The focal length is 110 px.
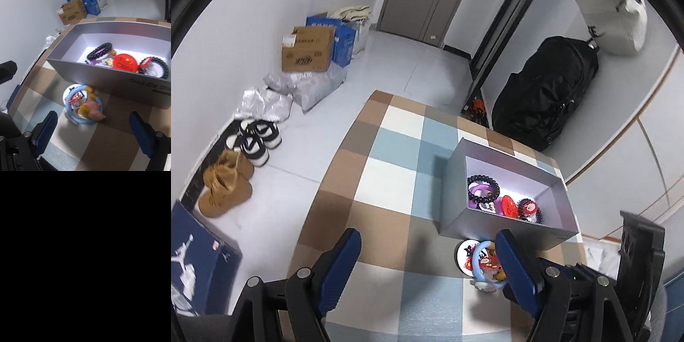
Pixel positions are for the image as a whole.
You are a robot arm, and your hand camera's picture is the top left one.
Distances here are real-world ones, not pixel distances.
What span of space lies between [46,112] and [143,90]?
0.525 ft

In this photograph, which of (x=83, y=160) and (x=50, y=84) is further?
(x=50, y=84)

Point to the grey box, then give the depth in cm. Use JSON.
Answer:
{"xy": [125, 82], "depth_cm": 10.3}

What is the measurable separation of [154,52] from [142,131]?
141 mm

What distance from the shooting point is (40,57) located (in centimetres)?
100.4

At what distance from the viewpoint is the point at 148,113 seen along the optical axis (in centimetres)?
11.6

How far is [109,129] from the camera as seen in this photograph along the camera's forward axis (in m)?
0.13

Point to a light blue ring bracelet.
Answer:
[86,106]

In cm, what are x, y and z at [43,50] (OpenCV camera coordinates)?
(-44.7, -36.1, 101.3)

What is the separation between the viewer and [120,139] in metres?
0.11

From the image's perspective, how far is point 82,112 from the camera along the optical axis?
5.08 inches

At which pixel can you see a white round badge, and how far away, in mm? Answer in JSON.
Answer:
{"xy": [66, 93], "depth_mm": 174}

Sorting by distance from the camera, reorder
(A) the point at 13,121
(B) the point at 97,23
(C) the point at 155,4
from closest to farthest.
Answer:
(B) the point at 97,23 < (A) the point at 13,121 < (C) the point at 155,4

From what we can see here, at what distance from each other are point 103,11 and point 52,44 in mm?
1333

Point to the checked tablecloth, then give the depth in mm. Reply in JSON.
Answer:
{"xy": [125, 135], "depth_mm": 114}

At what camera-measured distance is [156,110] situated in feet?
0.37

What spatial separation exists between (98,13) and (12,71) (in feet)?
4.74

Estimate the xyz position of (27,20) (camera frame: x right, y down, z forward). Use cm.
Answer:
(-56.0, -60.8, 74.9)

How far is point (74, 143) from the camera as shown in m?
0.13

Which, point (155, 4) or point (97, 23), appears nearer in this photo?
point (97, 23)

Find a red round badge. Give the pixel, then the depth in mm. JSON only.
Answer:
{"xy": [125, 64], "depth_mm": 153}

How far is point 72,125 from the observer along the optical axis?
0.15 meters

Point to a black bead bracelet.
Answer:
(99, 51)
